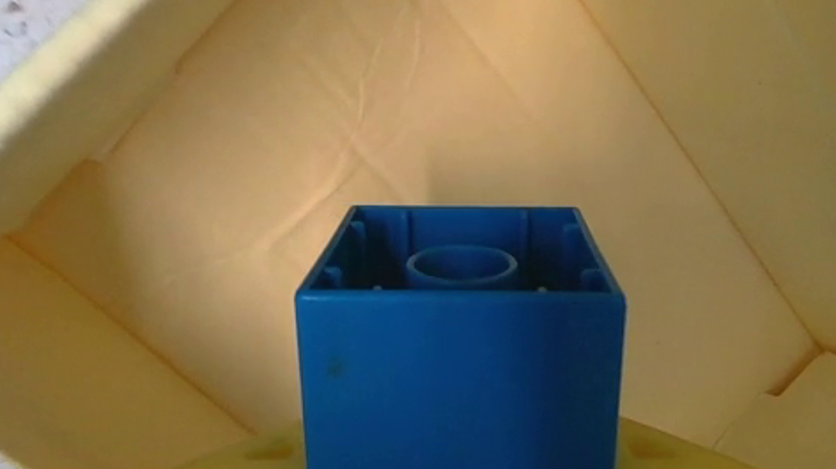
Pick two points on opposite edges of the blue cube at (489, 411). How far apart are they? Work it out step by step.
True size ≈ 3.0 cm
Edges: (303, 411), (617, 411)
Size in the image = 617 - 303 = 314 px
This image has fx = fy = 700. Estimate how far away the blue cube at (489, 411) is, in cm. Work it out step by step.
Distance = focal length · true size / size in the image = 700 · 3.0 / 314 = 6.7 cm
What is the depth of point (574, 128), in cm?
13.6
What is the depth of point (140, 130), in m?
0.112
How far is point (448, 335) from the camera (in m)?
0.064
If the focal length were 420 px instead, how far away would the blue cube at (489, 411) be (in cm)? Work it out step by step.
Distance = focal length · true size / size in the image = 420 · 3.0 / 314 = 4.0 cm
